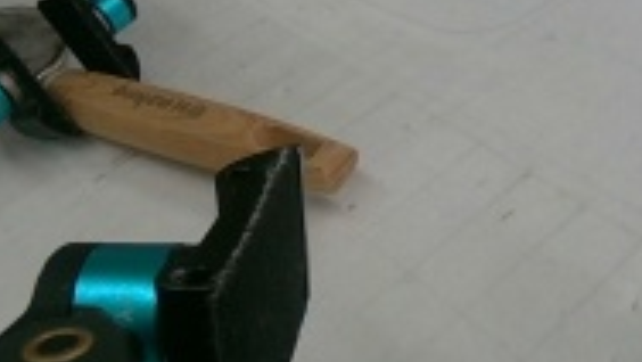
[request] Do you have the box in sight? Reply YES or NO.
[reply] NO.
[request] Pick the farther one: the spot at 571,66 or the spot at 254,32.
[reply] The spot at 254,32.
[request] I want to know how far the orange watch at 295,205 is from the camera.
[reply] Not found.
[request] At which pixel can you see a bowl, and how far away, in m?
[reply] Not visible.
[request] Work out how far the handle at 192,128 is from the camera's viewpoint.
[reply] Approximately 0.226 metres.
